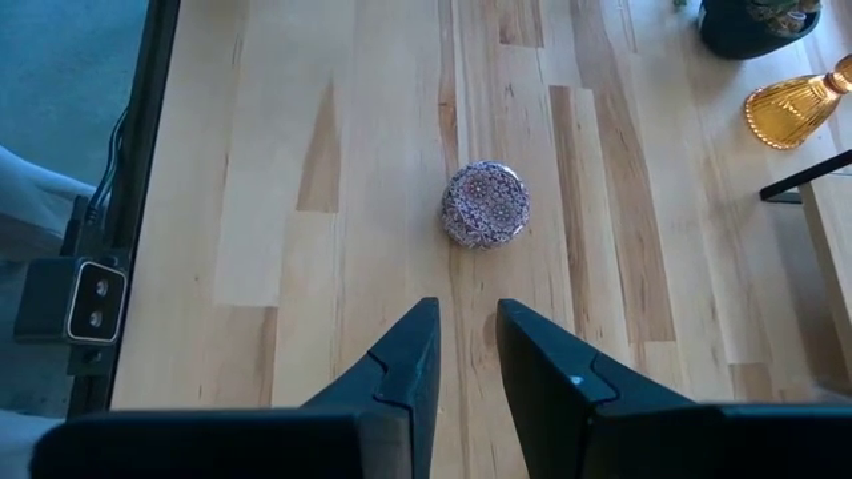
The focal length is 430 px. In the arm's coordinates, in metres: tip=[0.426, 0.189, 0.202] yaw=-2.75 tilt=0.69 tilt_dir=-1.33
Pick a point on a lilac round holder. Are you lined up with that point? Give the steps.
Lilac round holder: pixel (485, 204)
Where the gripper would land if lowered vertically: (413, 360)
Error right in the image ≈ 0.046 m
Error up in the image ≈ 0.106 m
Image right, in the arm's axes = (cos(yaw), sin(yaw)) = (cos(-2.75), sin(-2.75)) = (-0.924, -0.382)
Image up, in the arm's axes = (-sin(yaw), cos(yaw)) = (0.382, -0.924)
Move = error right × image right + error up × image up = 0.046 × (-0.924, -0.382) + 0.106 × (0.382, -0.924) = (-0.002, -0.116) m
Goal = tip + move = (0.426, 0.189) + (-0.002, -0.116) = (0.424, 0.073) m
Distance to move = √((-0.002)² + (-0.116)²) = 0.116 m
Lined up (within 0.02 m)? 0.116 ≥ 0.02, so no
